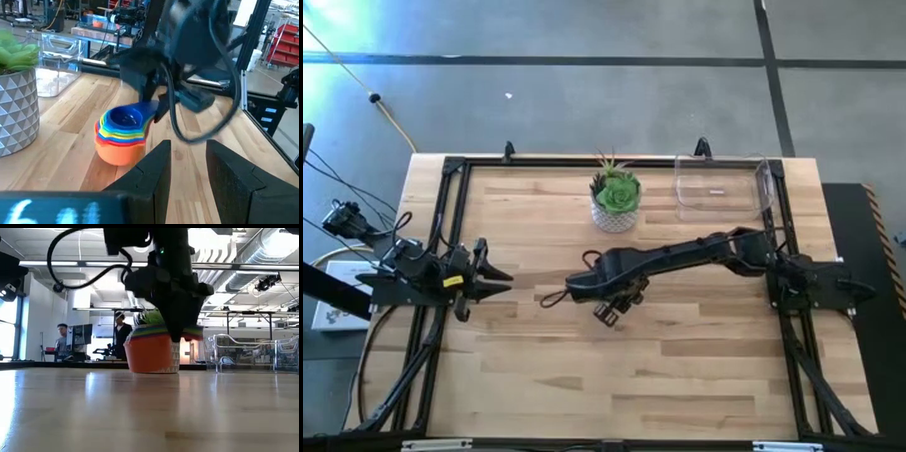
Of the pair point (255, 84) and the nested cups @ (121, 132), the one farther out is point (255, 84).
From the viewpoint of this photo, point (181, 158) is 39.5 centimetres away.
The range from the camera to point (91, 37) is 188.1 centimetres.
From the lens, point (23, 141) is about 35.0 centimetres away.
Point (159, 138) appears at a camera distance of 44.3 centimetres.
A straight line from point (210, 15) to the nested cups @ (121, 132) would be 19.0 centimetres long.
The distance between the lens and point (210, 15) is 20.3 centimetres.
